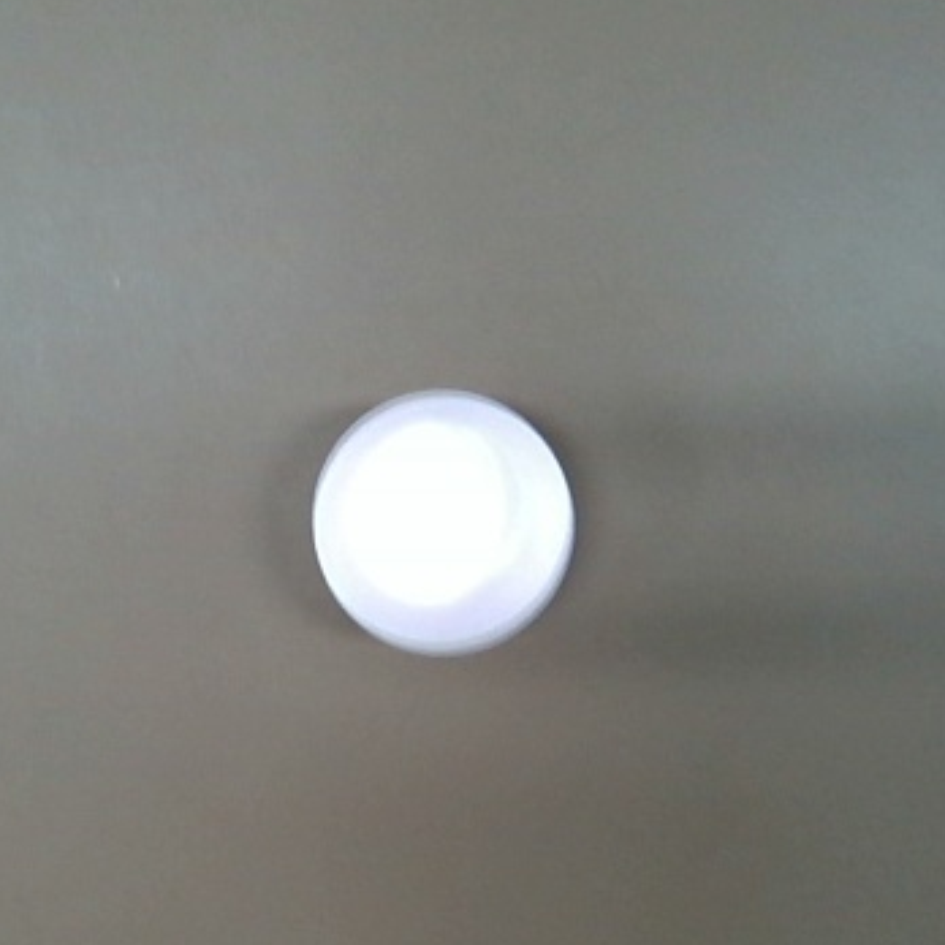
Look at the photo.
Width across the pink bowl at pixel (441, 522), please. I need it in millimeters. Leave out the unit. 128
